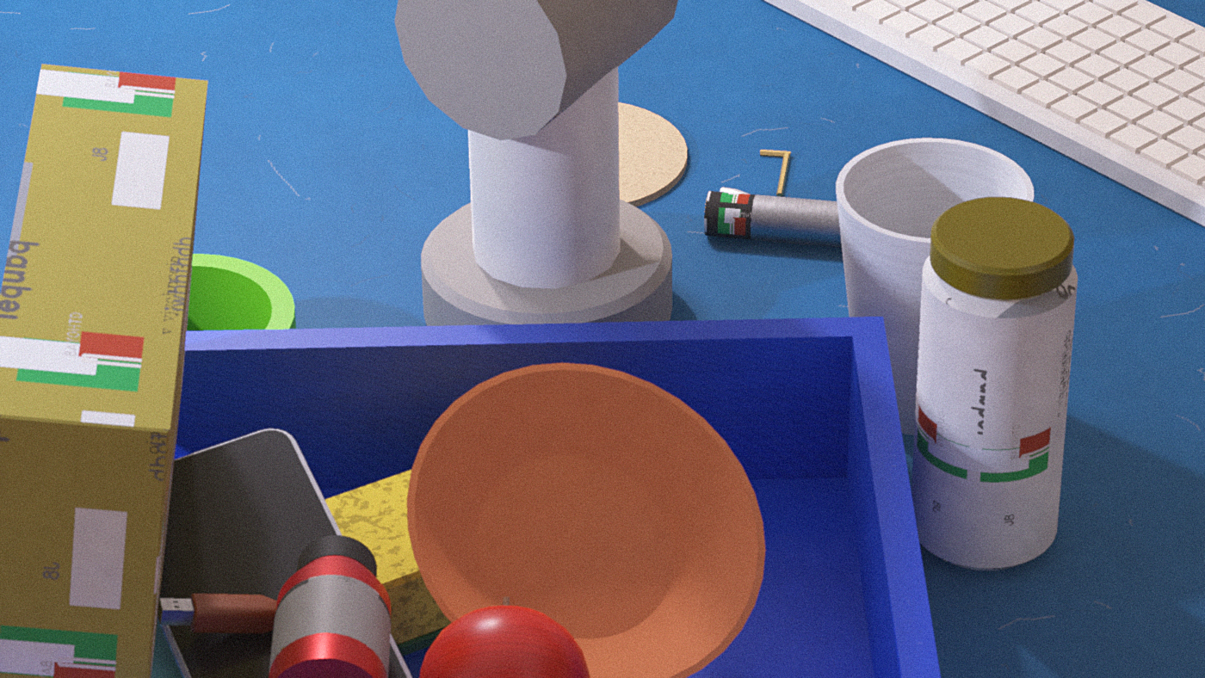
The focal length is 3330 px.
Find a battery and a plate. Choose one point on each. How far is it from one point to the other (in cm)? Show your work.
Battery: at (772, 218), depth: about 153.5 cm
Plate: at (590, 517), depth: about 128.5 cm
Offset in the image plane: about 15.0 cm
Depth offset = 153.5 - 128.5 = 25.0 cm
Total distance = sqrt(offset in the image plane^2 + depth offset^2) = sqrt(15.0^2 + 25.0^2) = 29.2 cm
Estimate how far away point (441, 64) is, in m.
1.396
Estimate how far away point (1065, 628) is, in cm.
131.5
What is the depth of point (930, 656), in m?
1.186
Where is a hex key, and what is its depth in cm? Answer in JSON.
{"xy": [783, 169], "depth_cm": 159.6}
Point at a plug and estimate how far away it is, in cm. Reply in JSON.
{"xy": [219, 613], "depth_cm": 123.2}
